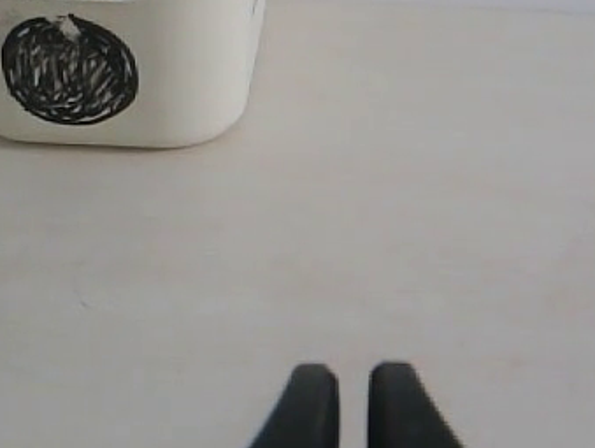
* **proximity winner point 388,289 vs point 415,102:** point 388,289
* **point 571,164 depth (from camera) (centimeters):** 48.6
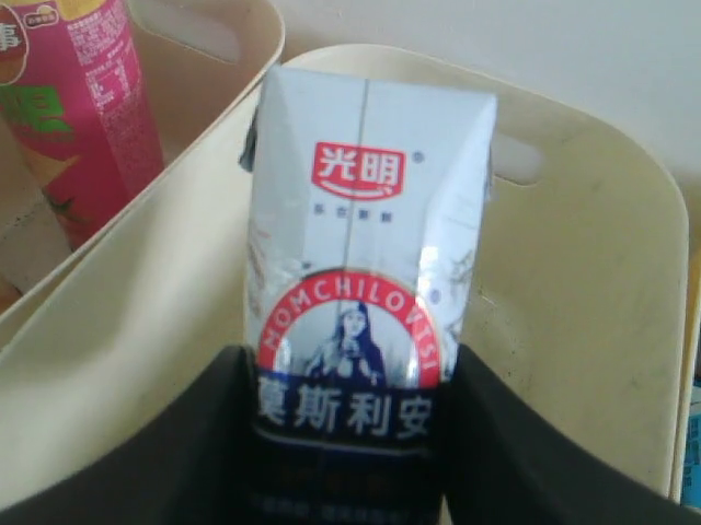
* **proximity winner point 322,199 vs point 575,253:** point 322,199
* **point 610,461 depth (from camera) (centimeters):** 17.8
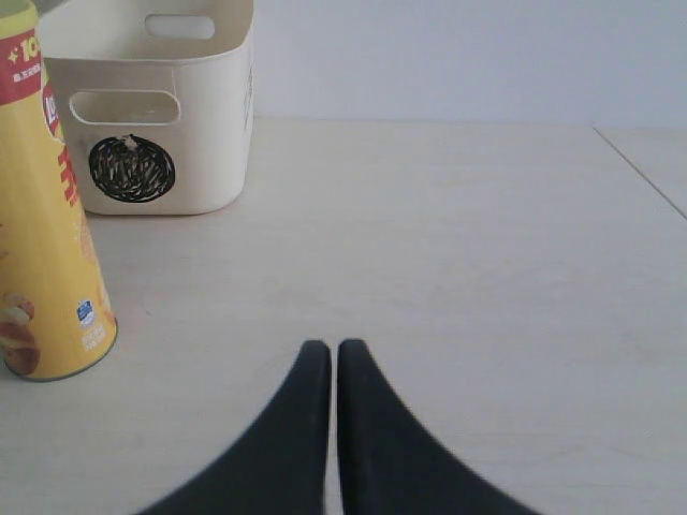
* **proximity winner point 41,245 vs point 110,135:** point 41,245
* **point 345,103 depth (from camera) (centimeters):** 66.0
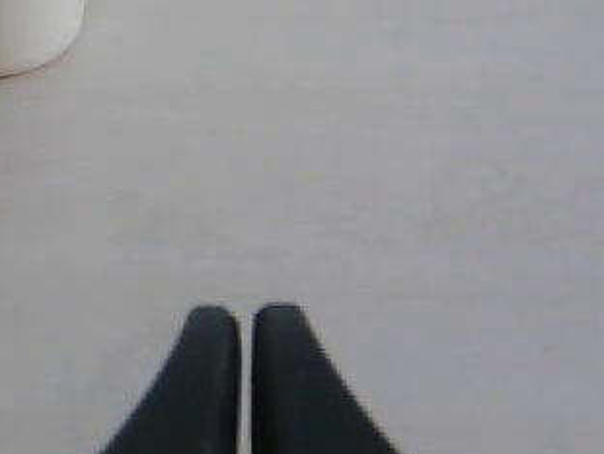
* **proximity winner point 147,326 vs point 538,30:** point 147,326
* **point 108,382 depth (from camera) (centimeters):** 33.7
